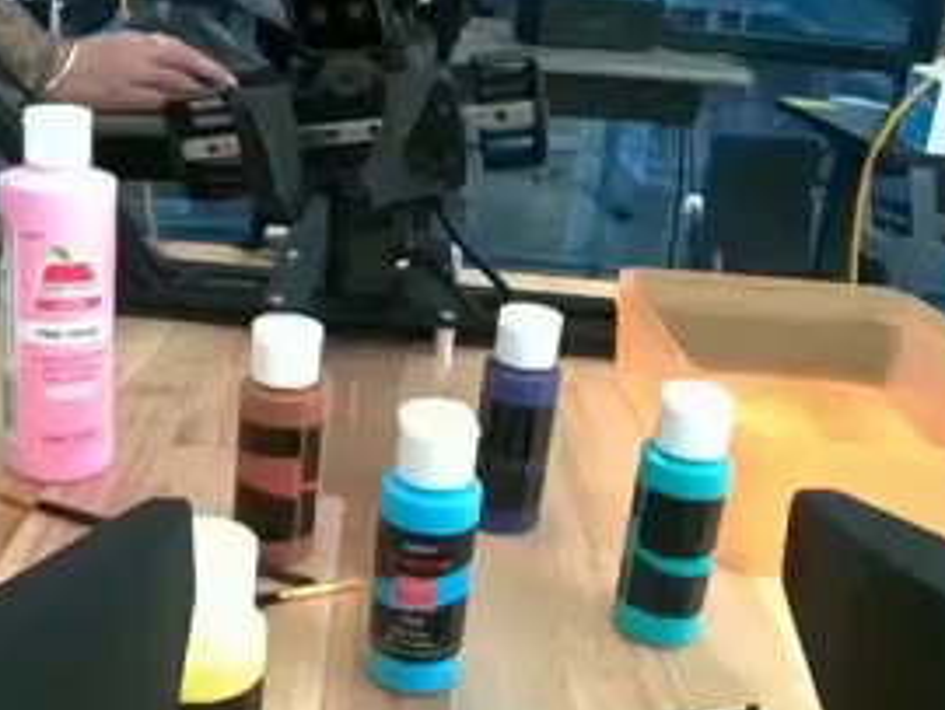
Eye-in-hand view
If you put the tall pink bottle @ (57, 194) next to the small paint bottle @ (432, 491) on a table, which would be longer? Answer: tall pink bottle
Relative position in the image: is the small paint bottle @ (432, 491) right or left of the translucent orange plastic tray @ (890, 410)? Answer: left
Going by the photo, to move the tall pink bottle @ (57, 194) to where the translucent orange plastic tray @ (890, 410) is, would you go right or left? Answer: right
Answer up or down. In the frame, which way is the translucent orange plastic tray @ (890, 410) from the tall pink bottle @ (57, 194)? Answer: down
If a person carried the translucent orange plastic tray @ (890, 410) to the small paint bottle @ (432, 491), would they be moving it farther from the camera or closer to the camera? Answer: closer
